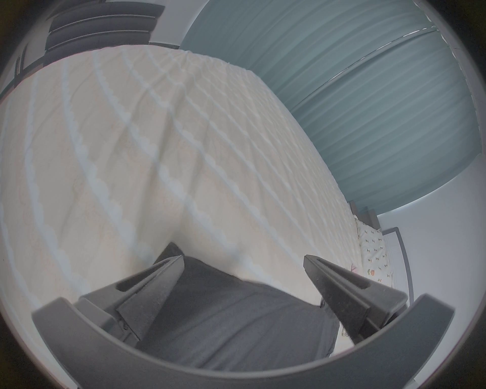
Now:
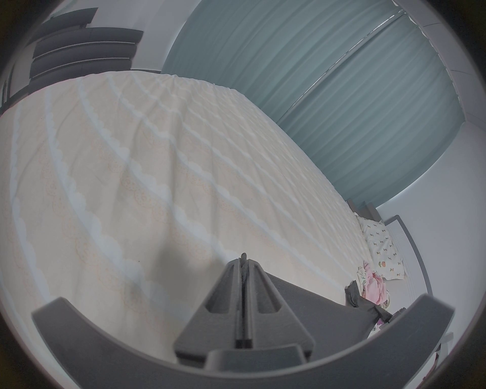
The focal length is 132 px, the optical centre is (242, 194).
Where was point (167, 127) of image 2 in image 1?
[169, 98]
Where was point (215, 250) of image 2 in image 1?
[187, 208]
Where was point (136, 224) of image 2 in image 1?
[124, 173]
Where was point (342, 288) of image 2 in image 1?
hidden
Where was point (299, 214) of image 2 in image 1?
[288, 199]
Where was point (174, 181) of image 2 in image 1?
[165, 144]
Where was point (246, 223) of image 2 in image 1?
[226, 192]
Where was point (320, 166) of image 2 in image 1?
[328, 162]
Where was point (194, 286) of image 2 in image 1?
[161, 234]
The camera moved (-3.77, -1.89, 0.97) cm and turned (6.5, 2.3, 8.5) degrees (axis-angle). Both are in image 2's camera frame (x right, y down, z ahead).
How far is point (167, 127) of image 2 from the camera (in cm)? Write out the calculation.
In image 1: (169, 98)
Lens distortion: too large to triangulate
Depth ~ 19.9 cm
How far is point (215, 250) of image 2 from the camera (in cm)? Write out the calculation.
In image 1: (187, 208)
Lens distortion: small
With the camera's turn undone = (187, 208) rotated by (-6.5, -2.3, -8.5) degrees = (183, 233)
Disparity in x = 183 - 215 = -32 px
Pixels from centre = 183 - 242 = -59 px
Depth = (focal length * move right - pixels from centre * move ahead) / disparity = (132 * (-3.77) - (-59) * 0.97) / (-32) = (-497.64 - (-57.23)) / (-32) = -440.41 / (-32) = 13.8 cm
